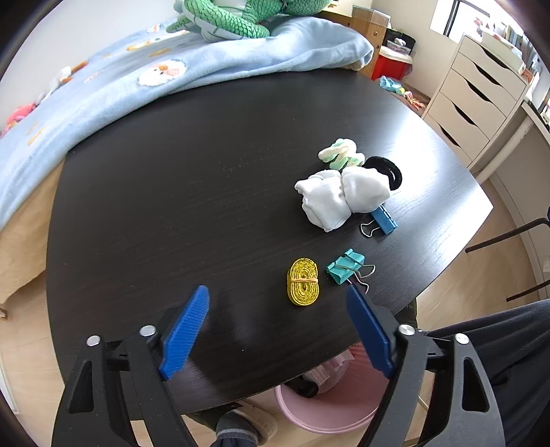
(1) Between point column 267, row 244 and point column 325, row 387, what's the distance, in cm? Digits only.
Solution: 43.6
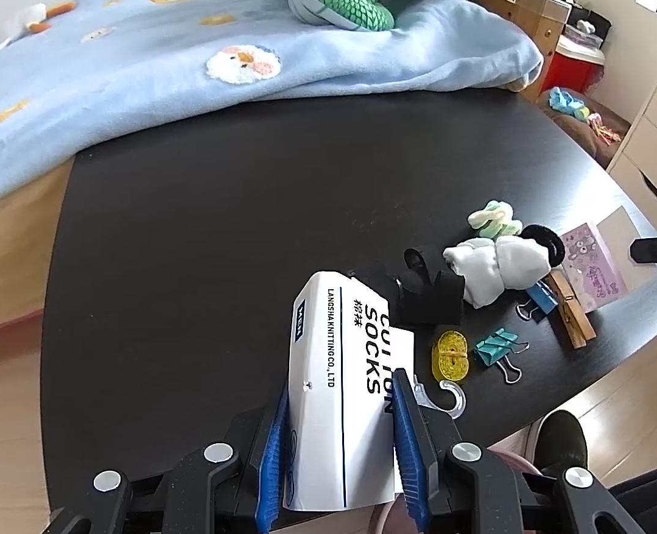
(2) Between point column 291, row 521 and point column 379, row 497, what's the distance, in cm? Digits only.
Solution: 9.8
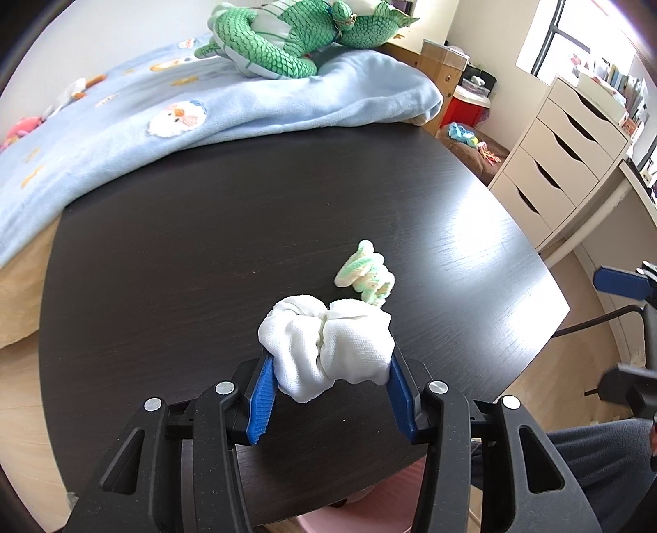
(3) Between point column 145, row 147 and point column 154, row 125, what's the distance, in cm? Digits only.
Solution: 3.8
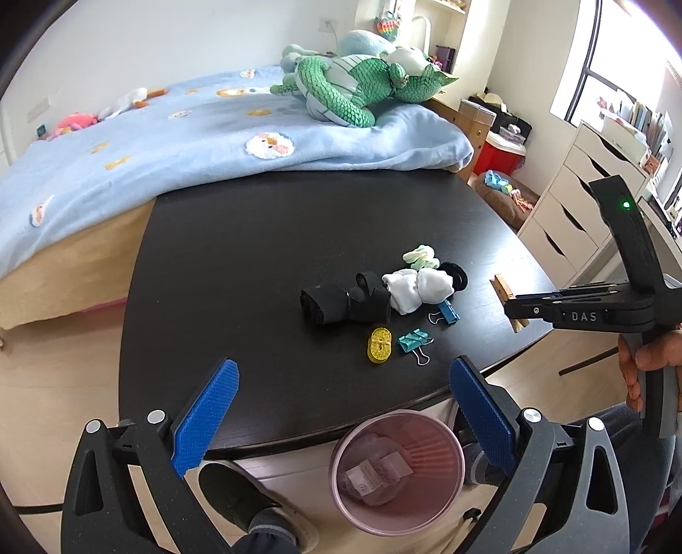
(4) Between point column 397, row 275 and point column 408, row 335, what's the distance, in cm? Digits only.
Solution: 6.1
